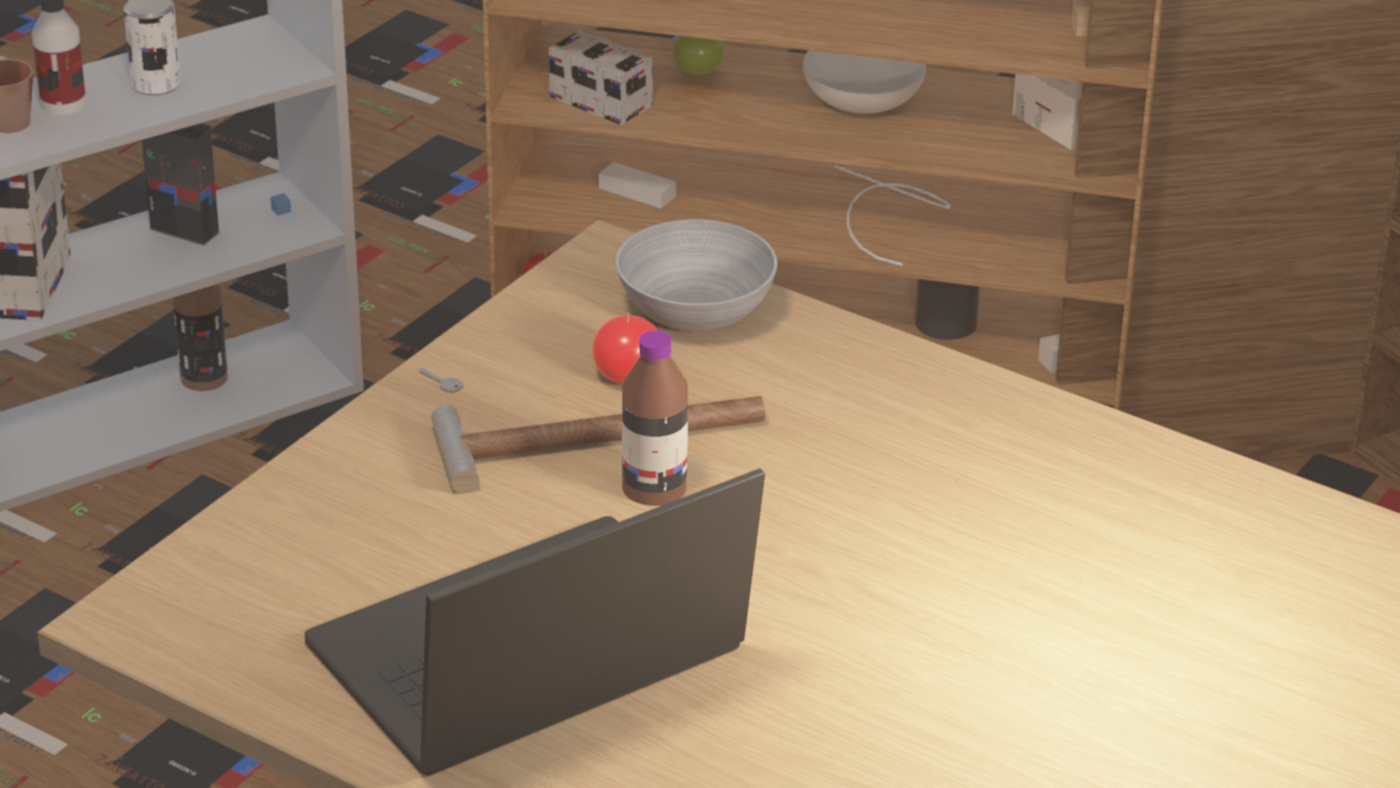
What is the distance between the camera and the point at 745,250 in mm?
3290

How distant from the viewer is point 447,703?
2.631m

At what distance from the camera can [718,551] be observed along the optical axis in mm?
2718

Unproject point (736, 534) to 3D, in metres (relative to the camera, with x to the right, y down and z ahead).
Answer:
(0.031, 0.119, 2.718)

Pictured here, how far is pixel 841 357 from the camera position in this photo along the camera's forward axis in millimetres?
3204

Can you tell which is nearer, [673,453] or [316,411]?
[673,453]

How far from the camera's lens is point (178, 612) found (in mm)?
2854

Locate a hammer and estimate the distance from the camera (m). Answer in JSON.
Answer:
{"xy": [561, 434], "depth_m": 3.052}

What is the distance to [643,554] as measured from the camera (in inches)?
104.77

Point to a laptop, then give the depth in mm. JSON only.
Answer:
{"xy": [551, 626], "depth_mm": 2648}

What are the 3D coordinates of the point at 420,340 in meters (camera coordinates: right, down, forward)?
(-0.415, -0.079, 4.777)

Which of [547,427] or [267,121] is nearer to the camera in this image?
[547,427]

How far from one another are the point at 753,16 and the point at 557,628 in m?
1.731

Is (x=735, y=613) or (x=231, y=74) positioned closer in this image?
(x=735, y=613)

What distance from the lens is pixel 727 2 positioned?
13.986 ft

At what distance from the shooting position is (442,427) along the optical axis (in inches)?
120.17

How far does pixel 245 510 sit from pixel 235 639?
0.625ft

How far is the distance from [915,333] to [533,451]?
4.997ft

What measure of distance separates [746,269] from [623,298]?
12.9 cm
